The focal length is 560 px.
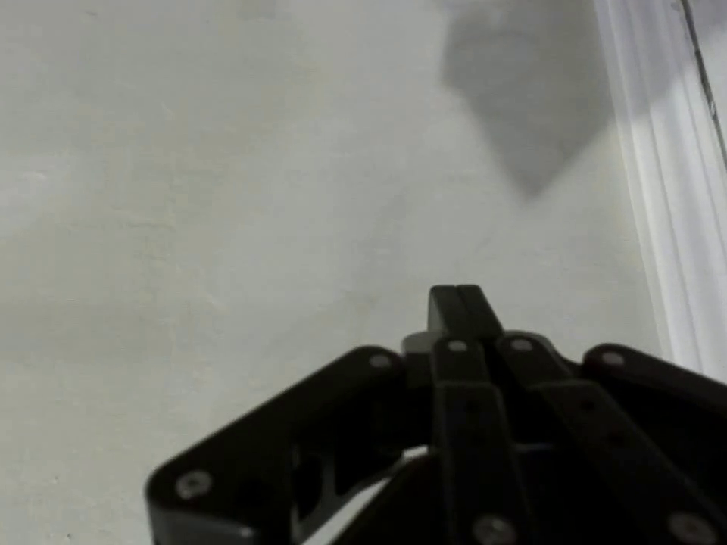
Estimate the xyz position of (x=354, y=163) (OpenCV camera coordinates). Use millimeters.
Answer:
(-6, -71, 359)

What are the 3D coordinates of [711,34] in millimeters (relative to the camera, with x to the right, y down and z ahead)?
(241, -165, 388)

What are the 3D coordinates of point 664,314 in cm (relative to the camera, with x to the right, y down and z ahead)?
(17.3, 2.4, 32.0)

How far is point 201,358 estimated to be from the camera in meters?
0.311

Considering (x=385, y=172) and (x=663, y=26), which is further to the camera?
(x=663, y=26)

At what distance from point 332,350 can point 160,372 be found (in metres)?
0.096

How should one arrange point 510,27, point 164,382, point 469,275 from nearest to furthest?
point 164,382
point 469,275
point 510,27

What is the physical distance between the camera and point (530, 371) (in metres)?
0.120

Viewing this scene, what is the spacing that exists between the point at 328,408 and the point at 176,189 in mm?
280

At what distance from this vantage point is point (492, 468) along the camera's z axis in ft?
0.270

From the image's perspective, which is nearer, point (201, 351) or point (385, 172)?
point (201, 351)

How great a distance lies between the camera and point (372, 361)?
121mm

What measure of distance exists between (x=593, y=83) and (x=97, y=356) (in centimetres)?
36.2

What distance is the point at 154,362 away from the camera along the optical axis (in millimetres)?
310

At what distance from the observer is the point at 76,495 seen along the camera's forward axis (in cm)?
28.3

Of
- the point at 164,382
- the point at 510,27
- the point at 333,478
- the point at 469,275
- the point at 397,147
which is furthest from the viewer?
the point at 510,27

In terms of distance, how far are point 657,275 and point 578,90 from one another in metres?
0.139

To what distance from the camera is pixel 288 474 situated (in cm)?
9.3

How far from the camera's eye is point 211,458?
3.65 inches

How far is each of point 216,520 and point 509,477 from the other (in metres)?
0.044

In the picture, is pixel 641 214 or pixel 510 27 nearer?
pixel 641 214

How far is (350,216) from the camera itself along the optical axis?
345mm

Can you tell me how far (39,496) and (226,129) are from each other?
238mm
